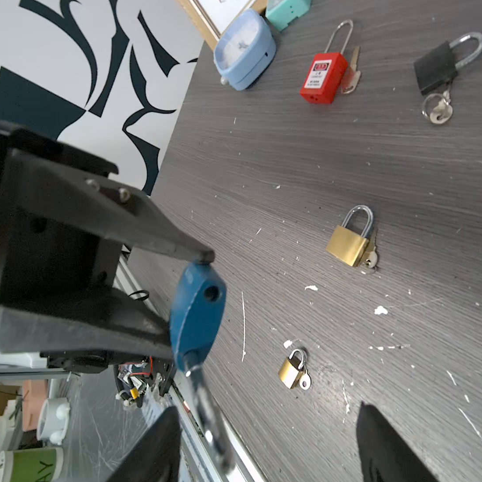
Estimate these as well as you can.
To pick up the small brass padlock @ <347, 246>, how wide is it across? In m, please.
Approximately 0.031 meters.
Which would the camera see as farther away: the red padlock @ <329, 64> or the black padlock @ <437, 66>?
The red padlock.
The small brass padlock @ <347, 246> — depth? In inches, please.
Approximately 10.8 inches.
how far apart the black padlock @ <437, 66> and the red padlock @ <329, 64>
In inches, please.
Approximately 4.7 inches.
